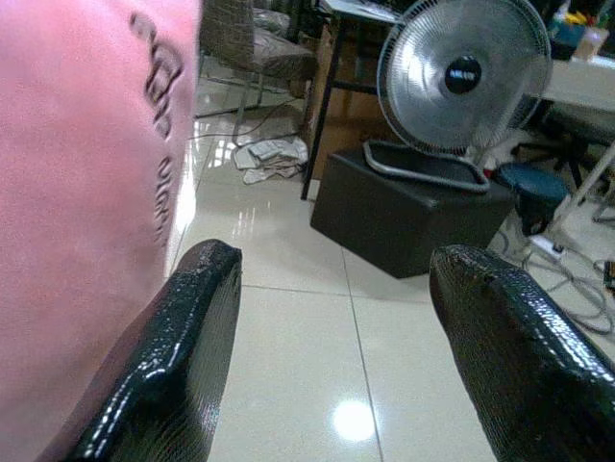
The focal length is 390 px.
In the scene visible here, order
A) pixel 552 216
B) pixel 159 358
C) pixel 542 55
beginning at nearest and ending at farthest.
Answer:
pixel 159 358 < pixel 542 55 < pixel 552 216

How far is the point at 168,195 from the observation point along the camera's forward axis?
0.264 m

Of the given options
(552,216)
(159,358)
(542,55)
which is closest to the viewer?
(159,358)

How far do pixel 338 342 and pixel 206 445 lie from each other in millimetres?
986

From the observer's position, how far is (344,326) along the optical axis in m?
1.054

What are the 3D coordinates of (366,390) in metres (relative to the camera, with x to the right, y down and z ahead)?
(0.144, 0.389, 0.939)

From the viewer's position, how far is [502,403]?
69 mm

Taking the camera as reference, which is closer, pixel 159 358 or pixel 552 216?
pixel 159 358

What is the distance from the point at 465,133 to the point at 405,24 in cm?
33.4

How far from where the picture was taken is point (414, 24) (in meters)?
1.037

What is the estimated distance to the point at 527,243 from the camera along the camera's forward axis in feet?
4.541

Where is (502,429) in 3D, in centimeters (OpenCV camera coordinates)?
(3.5, 3.6, 7.1)

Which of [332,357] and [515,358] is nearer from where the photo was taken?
[515,358]

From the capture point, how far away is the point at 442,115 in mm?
1066

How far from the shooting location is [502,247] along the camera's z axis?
135.1 cm

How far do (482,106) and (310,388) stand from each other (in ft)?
2.765

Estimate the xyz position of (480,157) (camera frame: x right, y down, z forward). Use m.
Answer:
(0.571, -0.232, 1.277)

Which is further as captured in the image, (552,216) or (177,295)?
(552,216)

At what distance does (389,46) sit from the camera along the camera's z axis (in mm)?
1068

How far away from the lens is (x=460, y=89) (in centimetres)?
102.4

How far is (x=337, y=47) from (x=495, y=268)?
4.043ft

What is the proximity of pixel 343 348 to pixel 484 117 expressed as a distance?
71.8cm

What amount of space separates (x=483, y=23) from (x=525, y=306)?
114.1 centimetres
